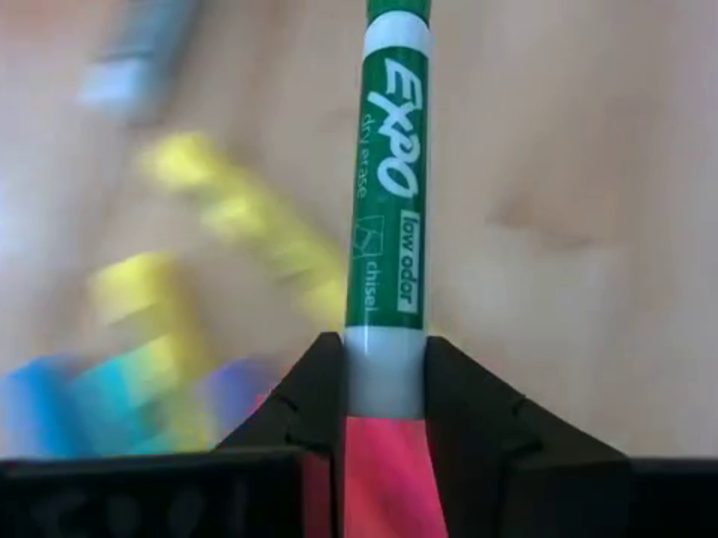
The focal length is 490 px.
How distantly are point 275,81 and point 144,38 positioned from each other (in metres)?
0.060

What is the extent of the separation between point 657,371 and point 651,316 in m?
0.018

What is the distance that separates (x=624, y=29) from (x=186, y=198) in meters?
0.175

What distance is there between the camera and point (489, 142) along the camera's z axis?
17.7 cm

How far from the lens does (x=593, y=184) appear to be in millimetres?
172

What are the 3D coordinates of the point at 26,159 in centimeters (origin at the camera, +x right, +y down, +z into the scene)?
(-13.6, -4.5, 19.3)

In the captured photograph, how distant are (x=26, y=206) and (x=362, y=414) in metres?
0.174

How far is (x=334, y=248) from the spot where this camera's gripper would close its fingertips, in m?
0.073

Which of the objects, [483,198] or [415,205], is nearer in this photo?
[415,205]

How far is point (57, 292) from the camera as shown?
0.601 ft

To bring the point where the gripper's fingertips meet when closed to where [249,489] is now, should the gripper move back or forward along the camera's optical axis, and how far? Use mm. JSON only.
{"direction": "back", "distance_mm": 74}

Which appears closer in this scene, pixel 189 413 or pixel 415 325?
pixel 415 325

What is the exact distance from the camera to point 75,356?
179 millimetres

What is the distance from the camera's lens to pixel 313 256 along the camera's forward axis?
0.562 ft

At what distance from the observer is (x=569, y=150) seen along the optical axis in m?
0.174

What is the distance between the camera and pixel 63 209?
18.8cm

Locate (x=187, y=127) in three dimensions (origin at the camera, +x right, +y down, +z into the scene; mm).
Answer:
(-67, -56, 189)

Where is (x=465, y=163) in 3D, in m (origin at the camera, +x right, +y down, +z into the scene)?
(0.039, -0.038, 0.177)

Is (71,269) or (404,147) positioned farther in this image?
(71,269)

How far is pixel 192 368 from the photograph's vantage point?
0.553 feet

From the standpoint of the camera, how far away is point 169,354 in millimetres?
164

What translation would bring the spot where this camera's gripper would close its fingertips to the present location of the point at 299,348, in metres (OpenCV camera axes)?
(-0.028, 0.008, 0.062)

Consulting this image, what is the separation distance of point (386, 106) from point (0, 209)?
0.566ft

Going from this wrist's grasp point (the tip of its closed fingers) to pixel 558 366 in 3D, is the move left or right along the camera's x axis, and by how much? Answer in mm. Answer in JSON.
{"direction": "right", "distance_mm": 60}

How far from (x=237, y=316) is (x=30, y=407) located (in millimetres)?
77
